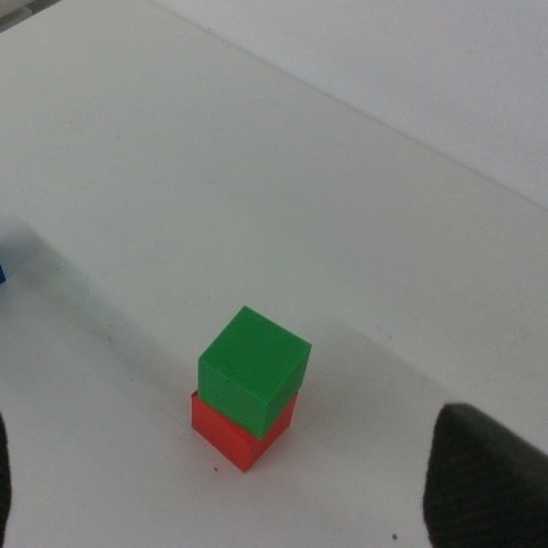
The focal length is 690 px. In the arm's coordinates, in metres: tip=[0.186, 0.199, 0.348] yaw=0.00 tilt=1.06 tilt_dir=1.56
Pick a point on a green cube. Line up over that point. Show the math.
Green cube: at (253, 360)
Spot straight below the gripper: below the image
Gap right in the image ≈ 0.038 m
Gap up in the image ≈ 0.169 m
Image right, in the arm's axes = (cos(yaw), sin(yaw)) = (cos(0.00), sin(0.00)) = (1.000, 0.000)
Image up, in the arm's axes = (-sin(yaw), cos(yaw)) = (0.000, 1.000)
Move = gap right · image right + gap up · image up = 0.038 · (1.000, 0.000) + 0.169 · (0.000, 1.000) = (0.038, 0.169) m
Target = tip + move = (0.186, 0.199) + (0.038, 0.169) = (0.224, 0.368) m
Distance to move = √(0.038² + 0.169²) = 0.173 m
Lined up to begin with (within 0.02 m)? 0.173 ≥ 0.02, so no
